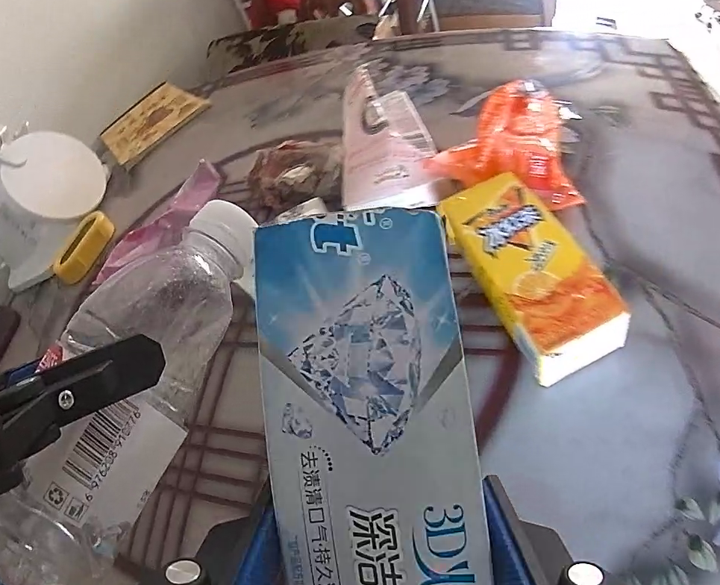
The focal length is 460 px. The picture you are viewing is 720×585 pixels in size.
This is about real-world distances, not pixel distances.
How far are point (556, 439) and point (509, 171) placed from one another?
191 mm

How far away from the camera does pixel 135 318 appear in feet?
0.49

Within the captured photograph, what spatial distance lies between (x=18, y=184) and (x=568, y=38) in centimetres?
69.3

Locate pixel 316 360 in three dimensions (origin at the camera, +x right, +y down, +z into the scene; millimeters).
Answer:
(-10, 15, 101)

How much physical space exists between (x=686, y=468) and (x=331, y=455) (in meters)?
0.21

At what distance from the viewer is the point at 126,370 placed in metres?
0.13

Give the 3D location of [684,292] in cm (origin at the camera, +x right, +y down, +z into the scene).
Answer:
(21.1, -1.0, 24.7)

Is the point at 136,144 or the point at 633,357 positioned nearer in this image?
the point at 633,357

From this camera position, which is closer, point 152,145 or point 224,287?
point 224,287

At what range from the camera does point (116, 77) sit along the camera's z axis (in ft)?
2.38

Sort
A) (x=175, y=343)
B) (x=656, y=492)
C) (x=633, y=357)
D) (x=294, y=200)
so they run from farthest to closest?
(x=294, y=200) > (x=633, y=357) > (x=656, y=492) > (x=175, y=343)

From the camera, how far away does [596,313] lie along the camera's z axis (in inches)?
8.42

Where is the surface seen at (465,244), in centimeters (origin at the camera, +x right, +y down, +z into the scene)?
(6.3, -3.0, 27.3)

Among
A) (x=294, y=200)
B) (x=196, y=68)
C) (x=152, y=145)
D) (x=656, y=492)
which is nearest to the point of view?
(x=656, y=492)

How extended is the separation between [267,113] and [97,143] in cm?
37.9

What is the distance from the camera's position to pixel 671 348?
0.750 ft

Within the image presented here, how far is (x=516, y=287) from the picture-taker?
0.24 metres

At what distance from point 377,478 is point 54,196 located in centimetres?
56.4

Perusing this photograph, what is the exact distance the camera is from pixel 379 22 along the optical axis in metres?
0.73

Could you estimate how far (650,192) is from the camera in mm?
303

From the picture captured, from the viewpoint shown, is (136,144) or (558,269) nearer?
(558,269)

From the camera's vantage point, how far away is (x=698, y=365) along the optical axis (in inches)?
8.53

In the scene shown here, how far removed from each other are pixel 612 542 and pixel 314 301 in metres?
0.20
